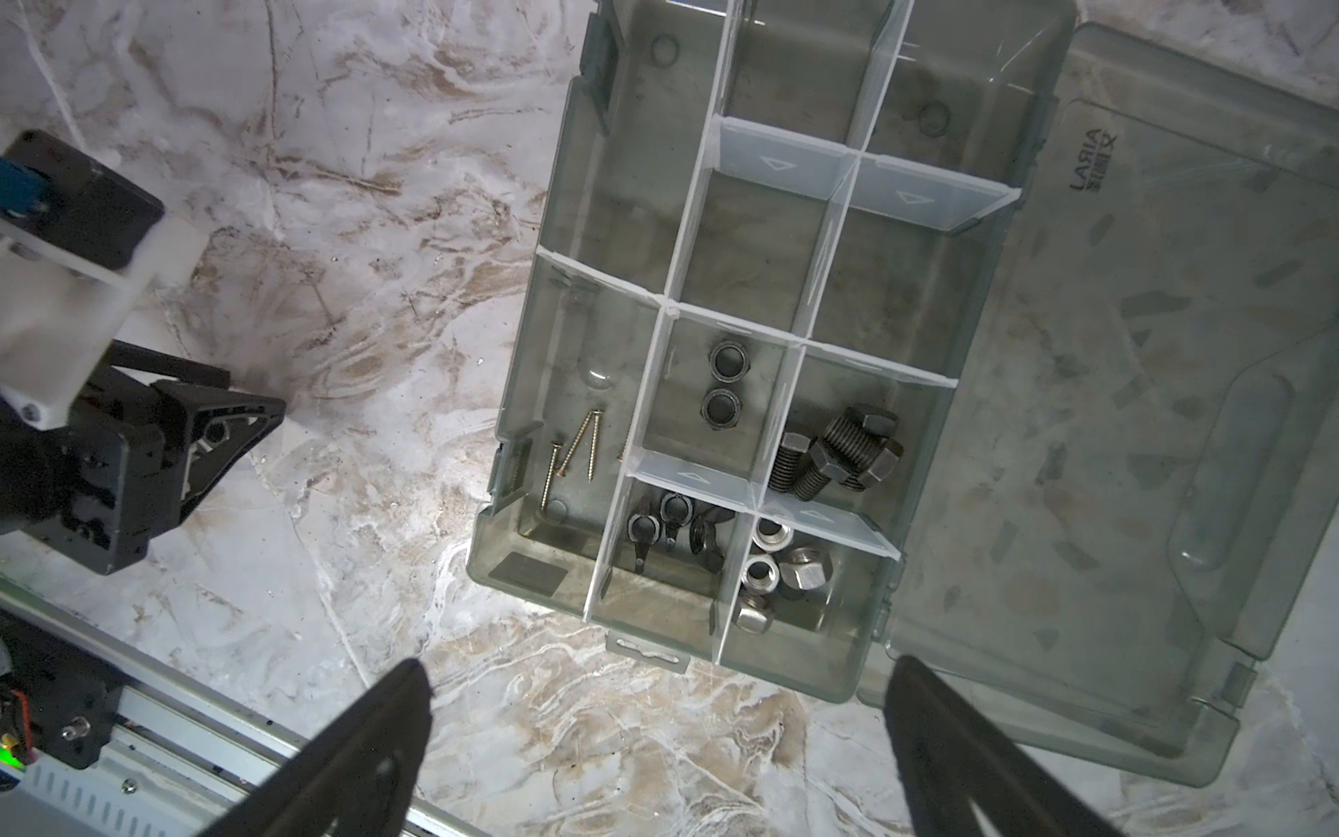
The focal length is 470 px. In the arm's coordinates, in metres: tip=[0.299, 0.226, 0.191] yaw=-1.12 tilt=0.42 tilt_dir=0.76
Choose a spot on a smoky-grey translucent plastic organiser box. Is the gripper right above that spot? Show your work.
Smoky-grey translucent plastic organiser box: pixel (997, 228)
Going straight down, the gripper lands at: (697, 489)
Error right in the picture ≈ 0.129 m
Error up in the picture ≈ 0.117 m
Picture right, in the arm's axes = (cos(yaw), sin(yaw)) = (cos(-1.12), sin(-1.12)) = (0.436, -0.900)
Picture up, in the arm's axes = (-sin(yaw), cos(yaw)) = (0.900, 0.436)
Move = error right × picture right + error up × picture up = 0.129 × (0.436, -0.900) + 0.117 × (0.900, 0.436) = (0.162, -0.065) m
Goal = tip + move = (0.299, 0.226) + (0.162, -0.065) = (0.461, 0.161) m
Distance to move = √(0.162² + (-0.065)²) = 0.175 m
Lined up (within 0.02 m)? 0.175 ≥ 0.02, so no
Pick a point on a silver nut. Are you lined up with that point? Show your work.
Silver nut: pixel (750, 608)
Going straight down, the gripper lands at: (697, 489)
Error right in the picture ≈ 0.028 m
Error up in the picture ≈ -0.054 m
Picture right, in the arm's axes = (cos(yaw), sin(yaw)) = (cos(-1.12), sin(-1.12)) = (0.436, -0.900)
Picture up, in the arm's axes = (-sin(yaw), cos(yaw)) = (0.900, 0.436)
Move = error right × picture right + error up × picture up = 0.028 × (0.436, -0.900) + (-0.054) × (0.900, 0.436) = (-0.036, -0.049) m
Goal = tip + move = (0.299, 0.226) + (-0.036, -0.049) = (0.263, 0.177) m
Distance to move = √((-0.036)² + (-0.049)²) = 0.061 m
Lined up (within 0.02 m)? 0.061 ≥ 0.02, so no
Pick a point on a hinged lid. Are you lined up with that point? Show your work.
Hinged lid: pixel (1132, 492)
Going straight down, the gripper lands at: (697, 489)
Error right in the picture ≈ 0.226 m
Error up in the picture ≈ 0.003 m
Picture right, in the arm's axes = (cos(yaw), sin(yaw)) = (cos(-1.12), sin(-1.12)) = (0.436, -0.900)
Picture up, in the arm's axes = (-sin(yaw), cos(yaw)) = (0.900, 0.436)
Move = error right × picture right + error up × picture up = 0.226 × (0.436, -0.900) + 0.003 × (0.900, 0.436) = (0.101, -0.202) m
Goal = tip + move = (0.299, 0.226) + (0.101, -0.202) = (0.400, 0.024) m
Distance to move = √(0.101² + (-0.202)²) = 0.226 m
Lined up (within 0.02 m)? 0.226 ≥ 0.02, so no
